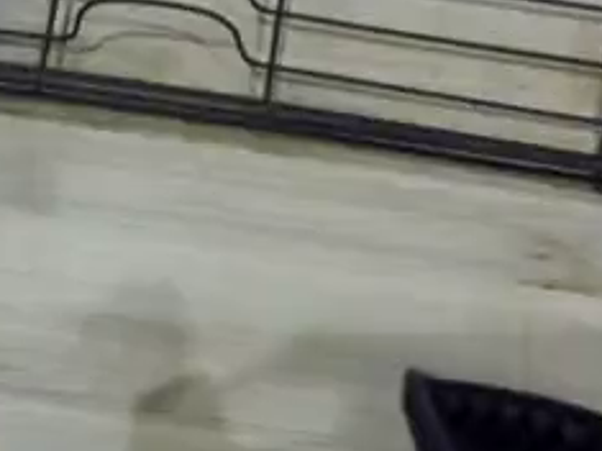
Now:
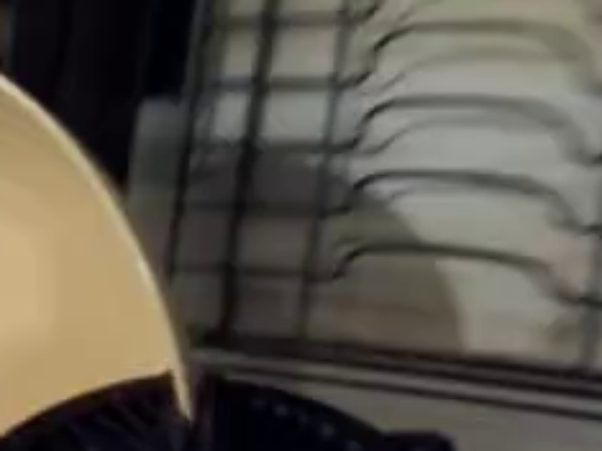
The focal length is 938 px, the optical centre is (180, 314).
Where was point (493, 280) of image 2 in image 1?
[195, 50]
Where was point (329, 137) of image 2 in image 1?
out of view
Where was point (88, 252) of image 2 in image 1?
out of view
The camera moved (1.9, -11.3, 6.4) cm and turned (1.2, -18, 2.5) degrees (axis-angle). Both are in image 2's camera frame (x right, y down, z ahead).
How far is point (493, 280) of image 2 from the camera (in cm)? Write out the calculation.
Same point in image 1: (195, 50)
Lens distortion: small
With the camera's turn undone = (195, 50) rotated by (-1.2, 18, -2.5) degrees = (488, 50)
Shift in y = 50 - 280 = -230 px
Pixels from centre = 50 - 314 = -264 px
Depth = (focal length * move down - pixels from centre * move ahead) / shift = (938 * (-11.3) - (-264) * 6.4) / (-230) = (-10599.4 - (-1689.6)) / (-230) = -8909.8 / (-230) = 38.7 cm
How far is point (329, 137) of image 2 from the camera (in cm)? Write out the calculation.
Same point in image 1: out of view, so can't triangulate
Depth by eye ≈ 41.5 cm
